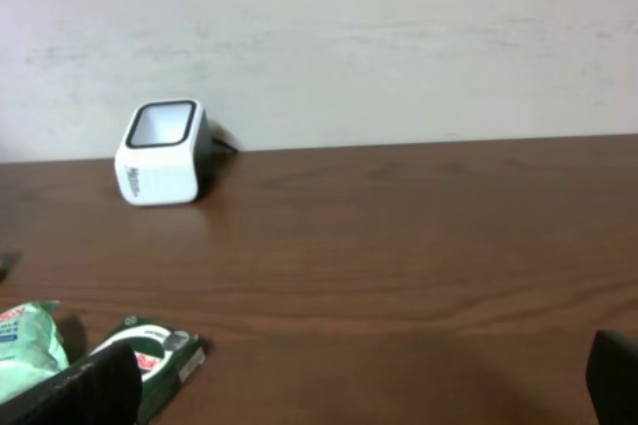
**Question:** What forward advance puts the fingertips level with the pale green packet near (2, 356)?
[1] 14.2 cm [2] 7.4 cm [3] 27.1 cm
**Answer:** 1

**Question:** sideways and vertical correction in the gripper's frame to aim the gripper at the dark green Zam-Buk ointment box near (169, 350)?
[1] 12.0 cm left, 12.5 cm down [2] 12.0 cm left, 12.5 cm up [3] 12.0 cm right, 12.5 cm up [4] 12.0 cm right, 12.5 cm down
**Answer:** 1

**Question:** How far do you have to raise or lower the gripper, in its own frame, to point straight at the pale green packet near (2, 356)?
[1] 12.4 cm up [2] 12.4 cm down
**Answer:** 2

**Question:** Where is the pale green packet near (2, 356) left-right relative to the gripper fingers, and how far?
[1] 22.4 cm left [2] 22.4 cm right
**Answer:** 1

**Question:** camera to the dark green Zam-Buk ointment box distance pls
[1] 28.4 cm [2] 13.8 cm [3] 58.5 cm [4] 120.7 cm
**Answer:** 1

